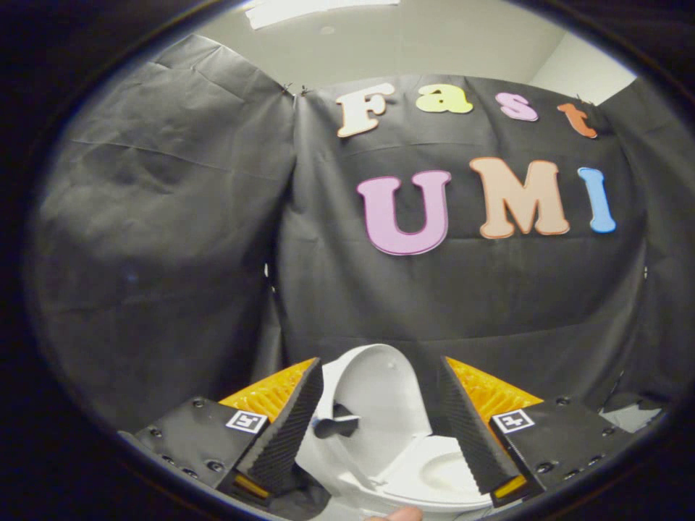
The depth of the lid at <375, 391> is 453 mm.
The depth of point <392, 395> is 483 mm.
The depth of point <258, 277> is 743 mm.
The depth of point <515, 137> is 572 mm.
The depth of point <229, 234> is 596 mm.
The depth of point <386, 258> is 734 mm.
The depth of point <480, 124> is 618 mm.
Point <324, 111> has a depth from the camera of 834 mm.
